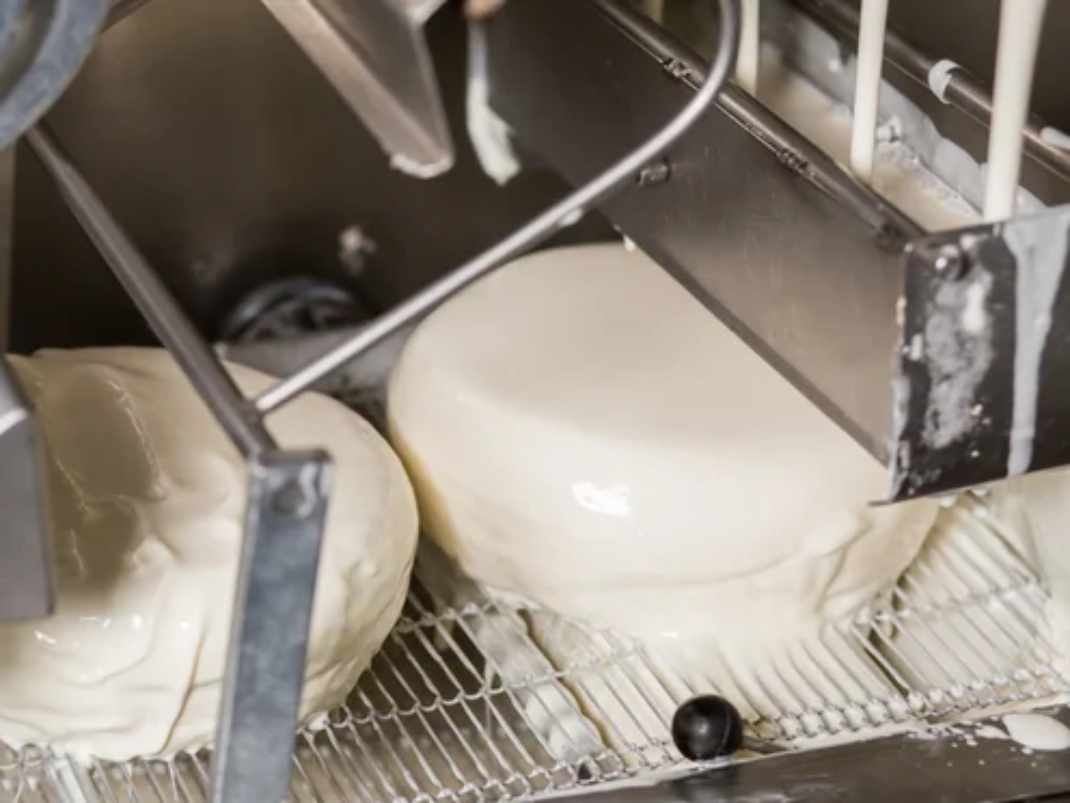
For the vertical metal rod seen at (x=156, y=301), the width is 0.01 m.
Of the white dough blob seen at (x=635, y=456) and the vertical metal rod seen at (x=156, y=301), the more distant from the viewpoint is the white dough blob.
